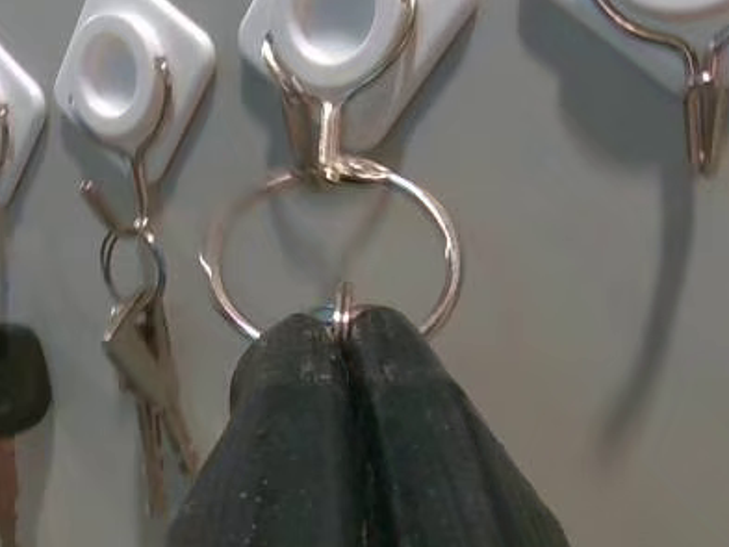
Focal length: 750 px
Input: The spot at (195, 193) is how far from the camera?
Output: Approx. 17.3cm.
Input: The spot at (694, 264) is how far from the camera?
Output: Approx. 12.7cm.
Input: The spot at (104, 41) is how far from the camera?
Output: Approx. 17.4cm.
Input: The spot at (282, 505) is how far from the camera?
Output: Approx. 6.1cm.
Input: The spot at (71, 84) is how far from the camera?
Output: Approx. 17.9cm.
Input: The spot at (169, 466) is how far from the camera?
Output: Approx. 19.0cm.
